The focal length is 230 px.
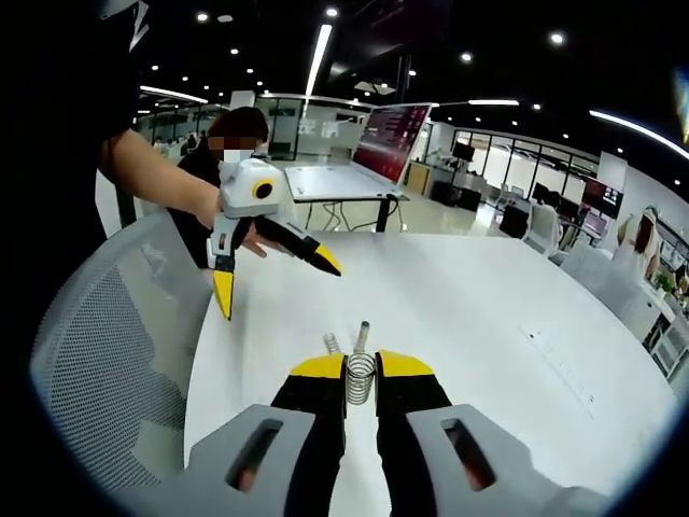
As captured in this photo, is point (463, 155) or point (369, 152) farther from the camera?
point (463, 155)

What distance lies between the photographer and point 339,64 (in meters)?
3.446

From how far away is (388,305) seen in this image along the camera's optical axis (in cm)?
40.2

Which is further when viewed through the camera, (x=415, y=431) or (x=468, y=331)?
(x=468, y=331)

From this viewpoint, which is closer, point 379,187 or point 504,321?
point 504,321

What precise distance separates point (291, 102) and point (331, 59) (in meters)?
1.813

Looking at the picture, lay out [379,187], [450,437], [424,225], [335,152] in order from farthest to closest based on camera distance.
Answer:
[335,152]
[424,225]
[379,187]
[450,437]

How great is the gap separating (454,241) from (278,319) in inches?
25.79

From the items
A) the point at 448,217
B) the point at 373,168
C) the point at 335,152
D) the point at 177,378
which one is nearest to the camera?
the point at 177,378

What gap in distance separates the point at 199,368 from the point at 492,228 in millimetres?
4709

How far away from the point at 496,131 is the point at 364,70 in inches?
151.01

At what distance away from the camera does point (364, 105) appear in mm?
4996

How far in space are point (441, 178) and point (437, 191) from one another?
0.319 meters

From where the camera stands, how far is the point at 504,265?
64.2cm

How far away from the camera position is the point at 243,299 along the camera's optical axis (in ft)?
1.157

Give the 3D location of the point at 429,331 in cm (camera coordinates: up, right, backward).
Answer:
(-13.2, 12.5, -35.3)

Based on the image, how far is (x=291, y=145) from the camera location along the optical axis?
516.3cm

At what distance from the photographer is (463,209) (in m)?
4.717

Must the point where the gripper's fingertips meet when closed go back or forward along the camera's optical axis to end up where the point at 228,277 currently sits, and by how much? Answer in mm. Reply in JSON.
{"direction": "forward", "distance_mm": 78}

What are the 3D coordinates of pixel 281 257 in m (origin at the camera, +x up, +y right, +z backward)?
(-0.012, -0.163, -0.494)

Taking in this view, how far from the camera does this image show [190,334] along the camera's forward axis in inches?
10.21

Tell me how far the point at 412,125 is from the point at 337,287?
424mm

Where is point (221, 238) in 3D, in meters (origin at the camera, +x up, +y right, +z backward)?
(0.016, -0.150, -0.226)

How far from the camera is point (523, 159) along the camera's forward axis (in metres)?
4.336

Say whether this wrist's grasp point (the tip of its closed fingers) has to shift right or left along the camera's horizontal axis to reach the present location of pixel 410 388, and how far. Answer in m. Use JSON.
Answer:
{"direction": "right", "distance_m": 0.017}

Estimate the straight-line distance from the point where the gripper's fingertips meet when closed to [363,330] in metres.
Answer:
0.148

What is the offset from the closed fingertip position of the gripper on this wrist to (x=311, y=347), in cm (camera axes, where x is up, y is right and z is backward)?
(-7.0, -6.3, -16.9)
